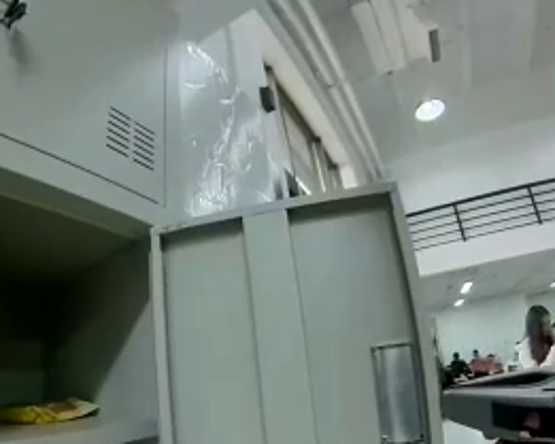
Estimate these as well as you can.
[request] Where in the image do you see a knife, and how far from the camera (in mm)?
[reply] knife not visible
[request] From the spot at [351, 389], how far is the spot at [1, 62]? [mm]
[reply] 437
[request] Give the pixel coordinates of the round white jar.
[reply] round white jar not found
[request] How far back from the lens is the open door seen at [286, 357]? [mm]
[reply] 267
